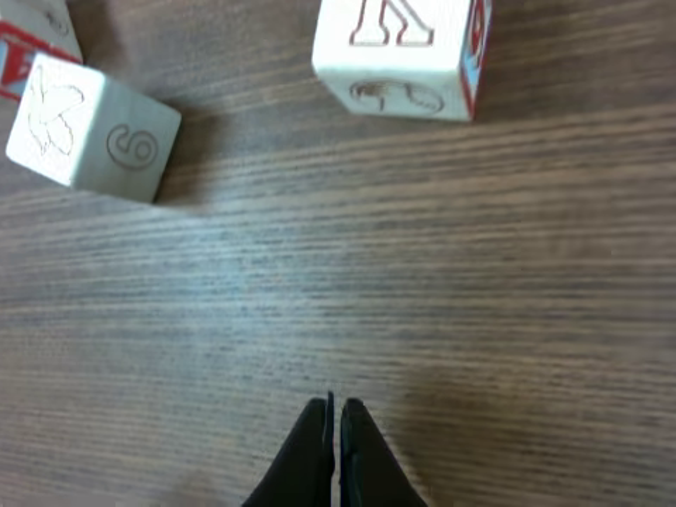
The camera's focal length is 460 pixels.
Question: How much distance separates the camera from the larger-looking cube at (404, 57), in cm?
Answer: 8.9cm

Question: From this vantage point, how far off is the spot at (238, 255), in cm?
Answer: 13.2cm

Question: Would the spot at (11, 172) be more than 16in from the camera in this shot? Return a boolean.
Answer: false

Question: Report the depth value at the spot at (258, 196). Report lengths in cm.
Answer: 13.1cm

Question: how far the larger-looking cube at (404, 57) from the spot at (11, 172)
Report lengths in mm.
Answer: 160mm

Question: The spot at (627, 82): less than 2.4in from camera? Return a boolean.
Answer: false

